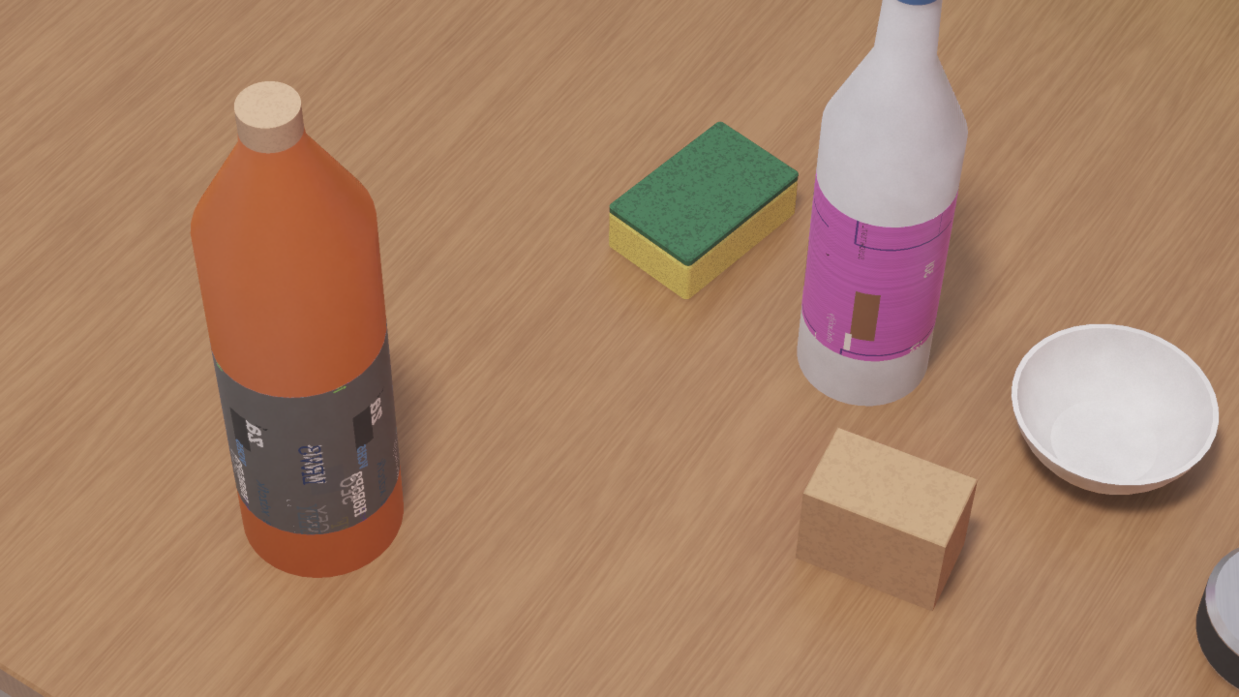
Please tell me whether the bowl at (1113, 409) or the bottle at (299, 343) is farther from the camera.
bowl
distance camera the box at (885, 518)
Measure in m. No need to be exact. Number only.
1.3
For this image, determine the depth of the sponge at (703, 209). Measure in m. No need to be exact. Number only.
1.4
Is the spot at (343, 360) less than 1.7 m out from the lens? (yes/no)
Yes.
